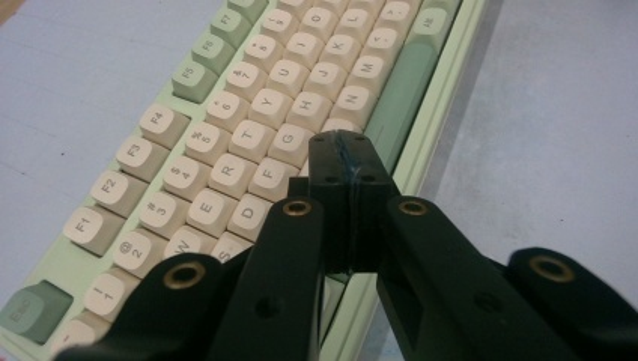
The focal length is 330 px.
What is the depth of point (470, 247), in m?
0.065
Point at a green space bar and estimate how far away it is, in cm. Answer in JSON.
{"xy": [399, 91], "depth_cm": 14.7}
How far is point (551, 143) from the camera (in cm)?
15.2
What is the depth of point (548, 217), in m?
0.140
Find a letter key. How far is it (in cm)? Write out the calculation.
Location: (249, 143)
Opposite edges: (233, 133), (268, 147)
Size in pixels = √((268 - 233)² + (147 - 133)²) = 38 px
Real size ≈ 1.7 cm
Depth = focal length · real size / size in pixels = 330 · 1.7 / 38 = 14.8 cm
